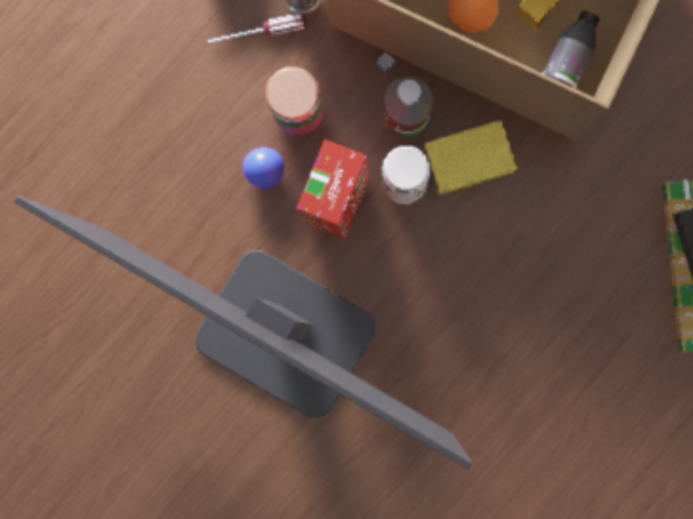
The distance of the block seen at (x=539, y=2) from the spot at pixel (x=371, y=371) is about 0.58 meters.
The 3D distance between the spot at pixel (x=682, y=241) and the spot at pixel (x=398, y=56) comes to 0.49 meters.
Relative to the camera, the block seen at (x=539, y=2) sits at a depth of 1.49 meters.
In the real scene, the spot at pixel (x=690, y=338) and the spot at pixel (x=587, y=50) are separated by 0.43 meters, point to point.
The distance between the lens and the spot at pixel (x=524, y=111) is 1.49 meters.
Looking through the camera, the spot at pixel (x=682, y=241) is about 1.46 meters away.
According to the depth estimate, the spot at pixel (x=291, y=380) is 1.49 meters from the camera.
